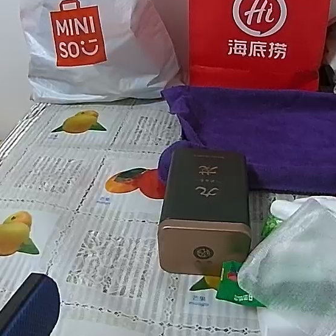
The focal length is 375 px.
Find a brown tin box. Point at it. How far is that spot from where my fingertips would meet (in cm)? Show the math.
Where the fingertips would meet: pixel (216, 267), depth ≈ 13.1 cm
Brown tin box: pixel (205, 213), depth ≈ 32.7 cm
Forward = object depth - fingertip depth = 32.7 - 13.1 = 19.6 cm
Right of the fingertips ≈ -1.0 cm
Down from the fingertips ≈ 0.4 cm
Distance = √(forward² + right² + down²) = √(19.6² + (-1.0)² + 0.4²) = 19.6 cm
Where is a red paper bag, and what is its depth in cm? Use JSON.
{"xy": [260, 10], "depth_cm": 55.6}
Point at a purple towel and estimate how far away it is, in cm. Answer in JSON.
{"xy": [296, 134], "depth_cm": 55.1}
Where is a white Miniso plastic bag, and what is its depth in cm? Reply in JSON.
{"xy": [89, 16], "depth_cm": 48.4}
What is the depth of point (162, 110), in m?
0.599
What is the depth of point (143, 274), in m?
0.344
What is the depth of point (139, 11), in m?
0.507
